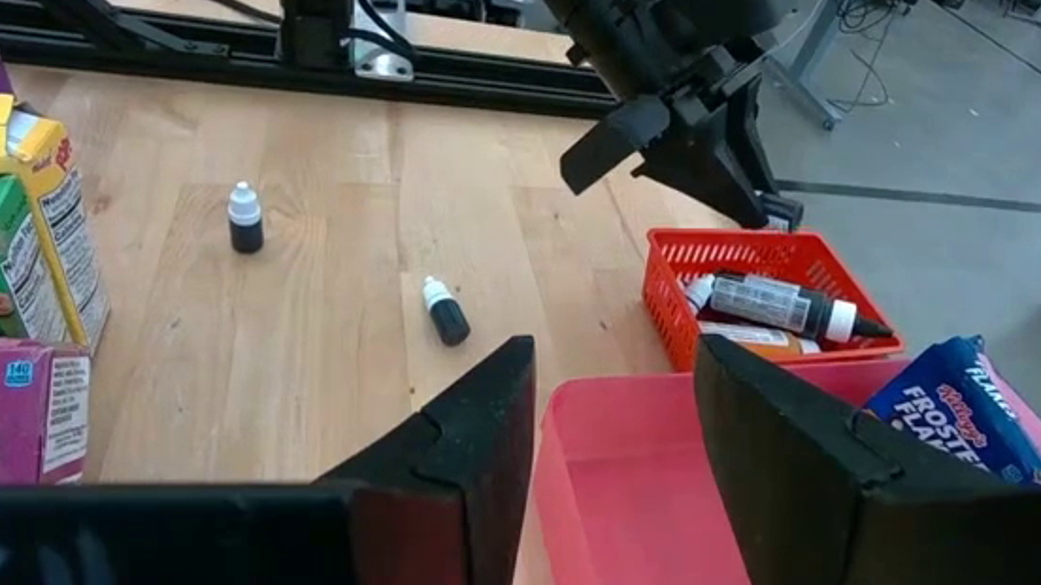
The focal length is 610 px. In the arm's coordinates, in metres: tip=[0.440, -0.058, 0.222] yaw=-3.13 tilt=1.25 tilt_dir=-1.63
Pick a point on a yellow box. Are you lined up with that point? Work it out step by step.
Yellow box: pixel (4, 140)
Going straight down, the gripper lands: below the image
Offset right in the image ≈ -0.209 m
Offset up in the image ≈ 0.131 m
Image right, in the arm's axes = (cos(yaw), sin(yaw)) = (cos(-3.13), sin(-3.13)) = (-1.000, -0.012)
Image up, in the arm's axes = (-sin(yaw), cos(yaw)) = (0.012, -1.000)
Move = offset right * image right + offset up * image up = -0.209 * (-1.000, -0.012) + 0.131 * (0.012, -1.000) = (0.211, -0.128) m
Target = tip + move = (0.440, -0.058) + (0.211, -0.128) = (0.651, -0.186) m
Length of the move = sqrt(0.211^2 + (-0.128)^2) = 0.247 m
Lined up (within 0.02 m)? 0.247 >= 0.02, so no
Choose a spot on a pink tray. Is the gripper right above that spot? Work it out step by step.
Pink tray: pixel (636, 531)
Going straight down, the gripper lands: below the image
Offset right in the image ≈ 0.084 m
Offset up in the image ≈ 0.082 m
Image right, in the arm's axes = (cos(yaw), sin(yaw)) = (cos(-3.13), sin(-3.13)) = (-1.000, -0.012)
Image up, in the arm's axes = (-sin(yaw), cos(yaw)) = (0.012, -1.000)
Move = offset right * image right + offset up * image up = 0.084 * (-1.000, -0.012) + 0.082 * (0.012, -1.000) = (-0.083, -0.083) m
Target = tip + move = (0.440, -0.058) + (-0.083, -0.083) = (0.357, -0.141) m
Length of the move = sqrt((-0.083)^2 + (-0.083)^2) = 0.117 m
Lined up (within 0.02 m)? 0.117 >= 0.02, so no
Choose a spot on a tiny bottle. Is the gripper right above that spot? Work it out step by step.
Tiny bottle: pixel (246, 231)
Going straight down, the gripper lands: below the image
Offset right in the image ≈ -0.162 m
Offset up in the image ≈ 0.222 m
Image right, in the arm's axes = (cos(yaw), sin(yaw)) = (cos(-3.13), sin(-3.13)) = (-1.000, -0.012)
Image up, in the arm's axes = (-sin(yaw), cos(yaw)) = (0.012, -1.000)
Move = offset right * image right + offset up * image up = -0.162 * (-1.000, -0.012) + 0.222 * (0.012, -1.000) = (0.165, -0.220) m
Target = tip + move = (0.440, -0.058) + (0.165, -0.220) = (0.605, -0.278) m
Length of the move = sqrt(0.165^2 + (-0.220)^2) = 0.275 m
Lined up (within 0.02 m)? 0.275 >= 0.02, so no
